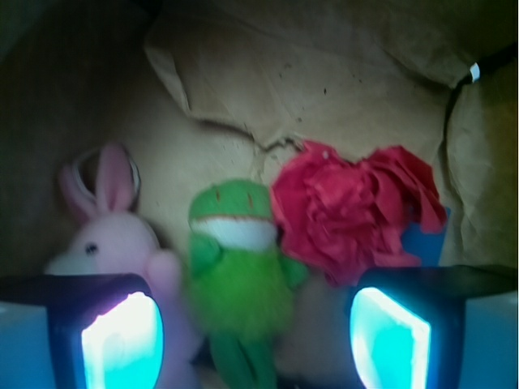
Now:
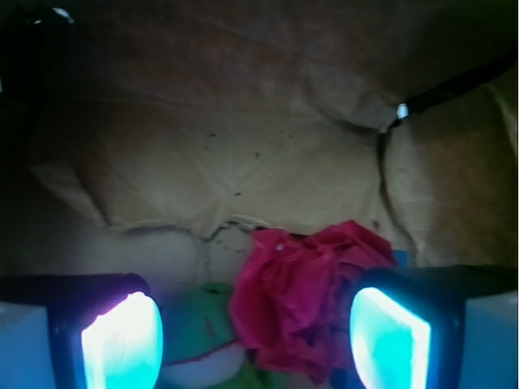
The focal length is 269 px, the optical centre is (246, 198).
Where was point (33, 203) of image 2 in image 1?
[134, 91]
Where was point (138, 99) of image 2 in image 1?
[232, 23]
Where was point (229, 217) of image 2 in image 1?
[287, 134]
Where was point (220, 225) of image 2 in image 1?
[278, 140]
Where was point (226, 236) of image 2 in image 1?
[281, 153]
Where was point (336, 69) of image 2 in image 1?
[416, 19]
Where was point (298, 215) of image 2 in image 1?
[350, 149]
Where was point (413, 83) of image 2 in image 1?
[487, 43]
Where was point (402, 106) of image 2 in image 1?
[475, 66]
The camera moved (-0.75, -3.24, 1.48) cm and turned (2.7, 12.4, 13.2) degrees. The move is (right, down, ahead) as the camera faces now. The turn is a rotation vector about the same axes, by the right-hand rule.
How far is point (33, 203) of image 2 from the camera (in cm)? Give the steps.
Same point in image 1: (134, 91)
Lens distortion: too large to triangulate
Depth ≈ 10.2 cm
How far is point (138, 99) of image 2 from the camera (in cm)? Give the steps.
Same point in image 1: (232, 23)
Lens distortion: too large to triangulate
Depth ≈ 11.3 cm
